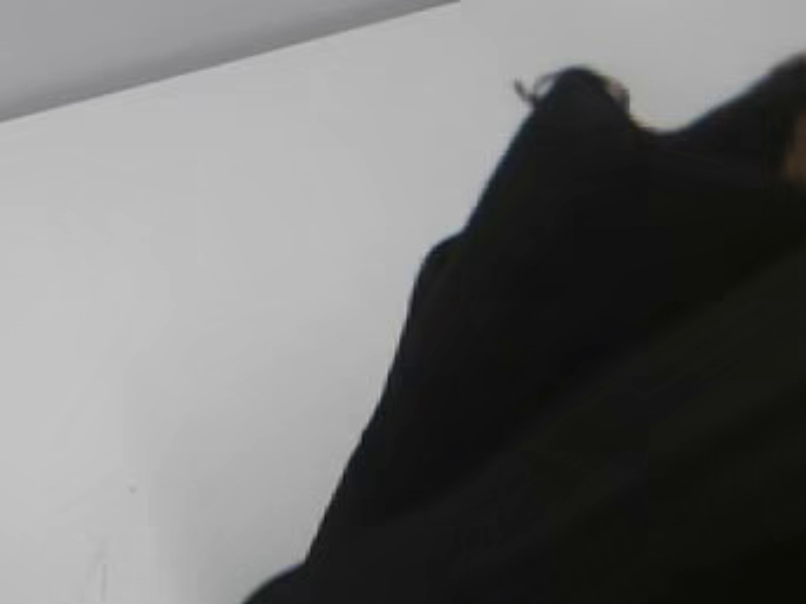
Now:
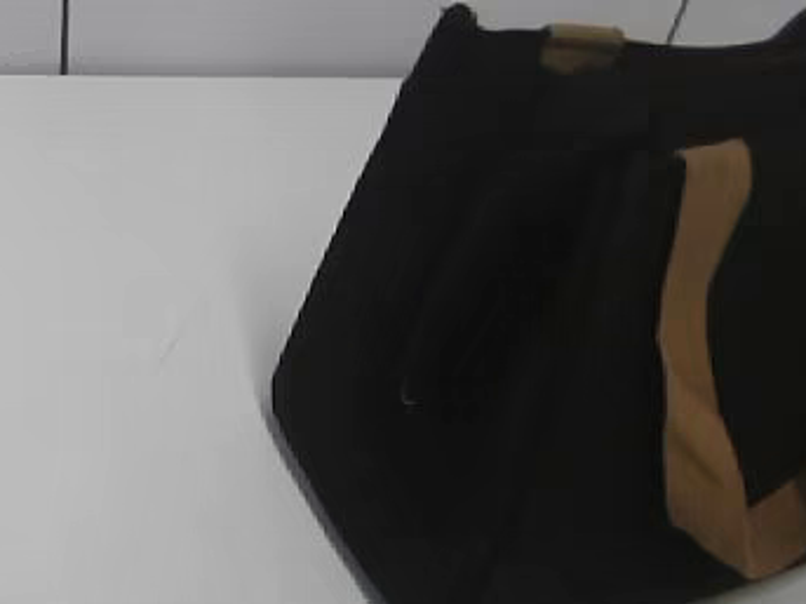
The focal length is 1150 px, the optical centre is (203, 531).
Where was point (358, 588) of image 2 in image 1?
out of view
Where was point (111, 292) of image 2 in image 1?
out of view
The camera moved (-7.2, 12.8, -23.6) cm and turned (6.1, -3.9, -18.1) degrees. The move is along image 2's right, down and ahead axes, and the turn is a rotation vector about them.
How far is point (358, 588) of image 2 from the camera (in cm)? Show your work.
In image 1: out of view, so can't triangulate
Depth by eye ≈ 46.1 cm
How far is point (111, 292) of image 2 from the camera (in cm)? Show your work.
In image 1: out of view, so can't triangulate
Depth by eye ≈ 57.9 cm
